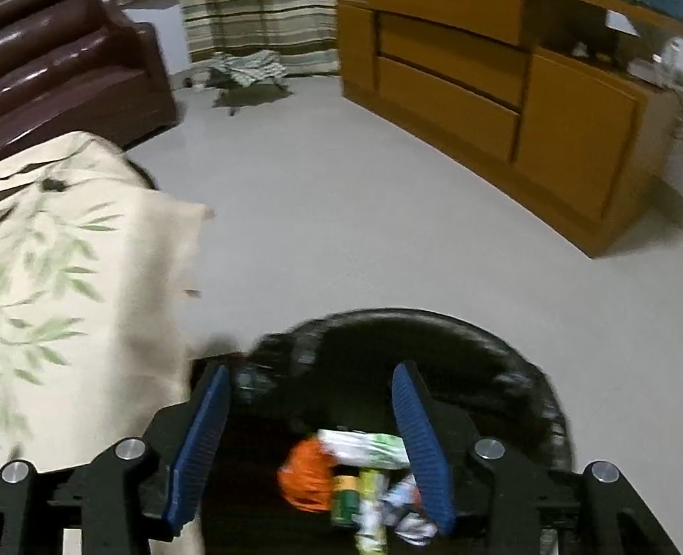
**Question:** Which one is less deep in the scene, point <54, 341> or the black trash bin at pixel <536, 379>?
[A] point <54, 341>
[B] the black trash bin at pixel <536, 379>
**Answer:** A

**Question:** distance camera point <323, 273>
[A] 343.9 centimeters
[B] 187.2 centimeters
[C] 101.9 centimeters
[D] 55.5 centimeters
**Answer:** C

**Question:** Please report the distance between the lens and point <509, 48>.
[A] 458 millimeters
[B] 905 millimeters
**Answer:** B

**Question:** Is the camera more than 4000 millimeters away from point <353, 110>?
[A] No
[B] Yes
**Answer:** A

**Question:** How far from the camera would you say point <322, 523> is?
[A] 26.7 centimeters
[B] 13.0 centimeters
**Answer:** A

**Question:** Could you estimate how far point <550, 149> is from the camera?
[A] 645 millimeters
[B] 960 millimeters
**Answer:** B

